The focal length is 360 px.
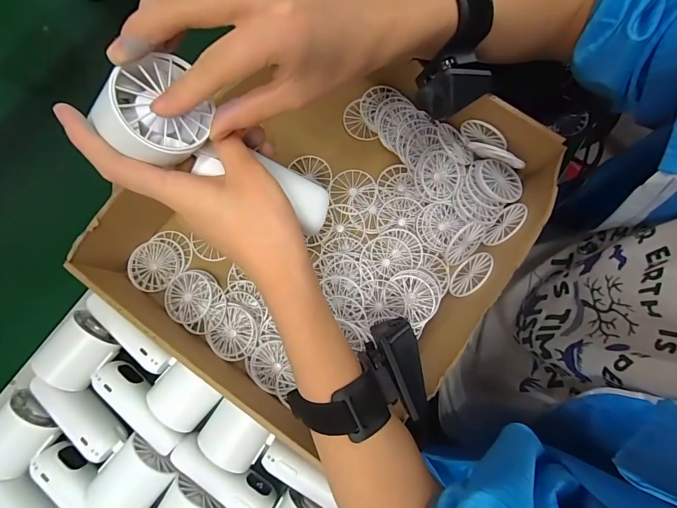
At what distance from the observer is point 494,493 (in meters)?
0.19

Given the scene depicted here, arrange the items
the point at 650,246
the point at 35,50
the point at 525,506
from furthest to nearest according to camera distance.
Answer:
the point at 35,50
the point at 650,246
the point at 525,506

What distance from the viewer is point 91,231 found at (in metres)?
0.31

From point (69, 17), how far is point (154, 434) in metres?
0.51

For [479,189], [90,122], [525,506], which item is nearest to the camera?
[525,506]

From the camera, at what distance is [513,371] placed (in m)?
0.34

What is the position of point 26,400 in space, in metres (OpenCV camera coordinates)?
(-0.288, 0.135, 0.333)

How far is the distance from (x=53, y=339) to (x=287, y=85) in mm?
314

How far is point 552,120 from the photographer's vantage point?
1.327 feet

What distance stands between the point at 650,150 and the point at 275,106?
0.32m

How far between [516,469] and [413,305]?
16.2cm

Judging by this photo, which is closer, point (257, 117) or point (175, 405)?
point (257, 117)

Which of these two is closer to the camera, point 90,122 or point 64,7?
point 90,122

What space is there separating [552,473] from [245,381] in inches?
9.79

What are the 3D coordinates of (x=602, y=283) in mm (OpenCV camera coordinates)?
(182, 21, 249)

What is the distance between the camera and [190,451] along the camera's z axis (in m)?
0.32

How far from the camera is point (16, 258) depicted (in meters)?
0.77

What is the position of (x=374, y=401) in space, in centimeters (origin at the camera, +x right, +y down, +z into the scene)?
(2.4, 9.9, 24.2)

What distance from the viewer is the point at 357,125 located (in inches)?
15.92

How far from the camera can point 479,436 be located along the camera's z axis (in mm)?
407

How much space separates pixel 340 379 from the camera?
228 mm

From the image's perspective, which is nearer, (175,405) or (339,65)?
(339,65)

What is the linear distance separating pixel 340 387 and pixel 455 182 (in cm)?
24.9
